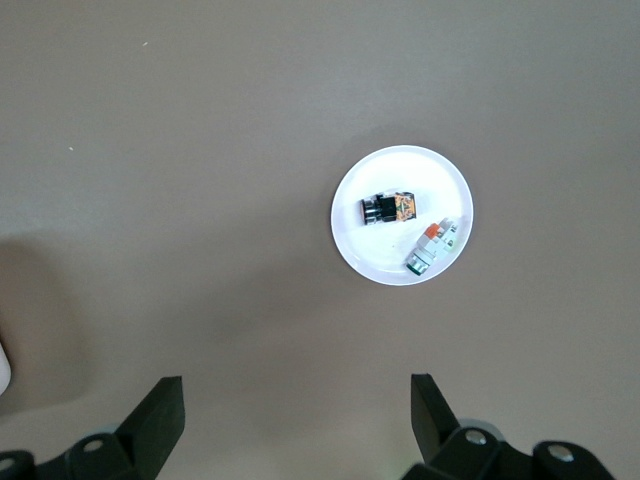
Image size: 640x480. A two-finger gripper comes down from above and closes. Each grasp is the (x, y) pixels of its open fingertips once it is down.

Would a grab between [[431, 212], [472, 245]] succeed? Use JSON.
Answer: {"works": true}

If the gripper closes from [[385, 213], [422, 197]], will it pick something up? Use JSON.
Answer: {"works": false, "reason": "too_narrow"}

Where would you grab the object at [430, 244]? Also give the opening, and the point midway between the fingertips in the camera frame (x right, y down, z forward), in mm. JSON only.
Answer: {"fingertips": [[400, 225], [408, 185]], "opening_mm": 52, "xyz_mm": [109, -48, 512]}

